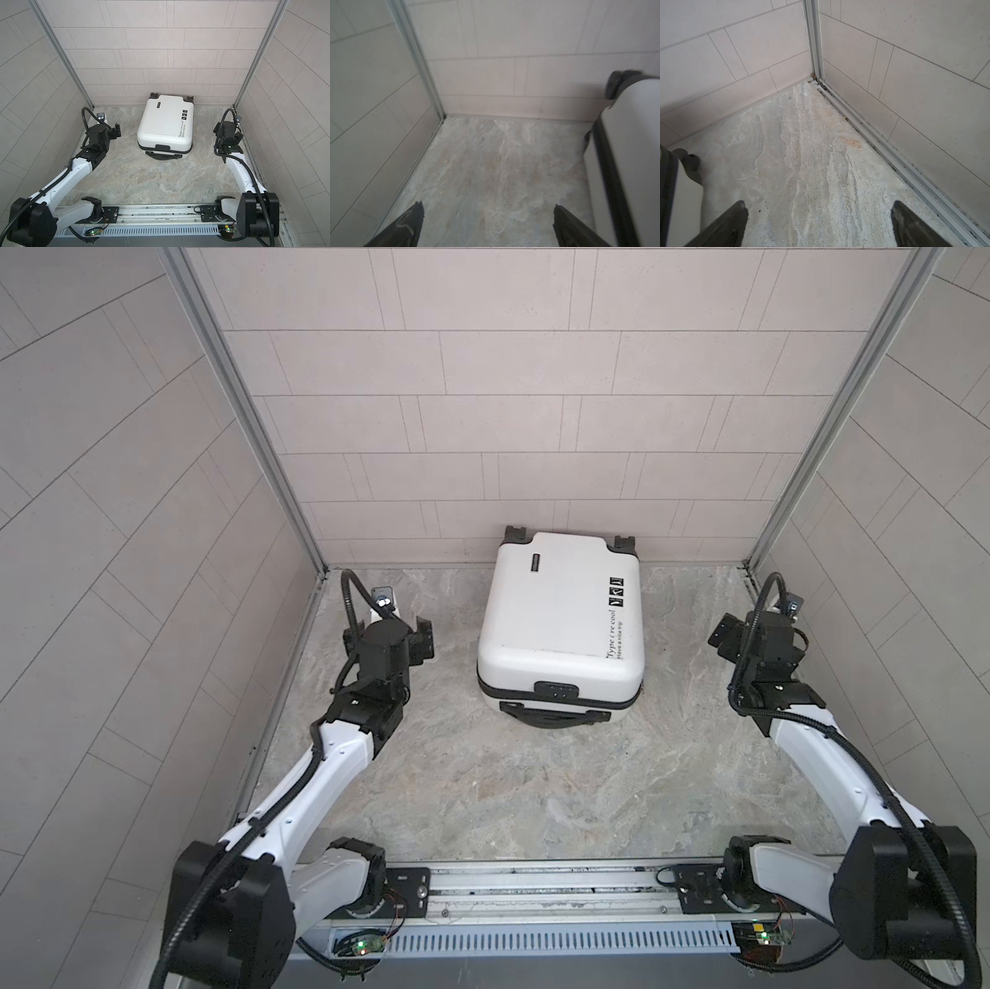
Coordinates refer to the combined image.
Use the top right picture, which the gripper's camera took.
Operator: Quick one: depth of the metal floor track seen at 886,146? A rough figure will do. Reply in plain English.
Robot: Looks like 38 cm.
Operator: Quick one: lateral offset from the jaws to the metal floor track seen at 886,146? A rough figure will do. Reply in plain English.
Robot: Just about 18 cm to the right.
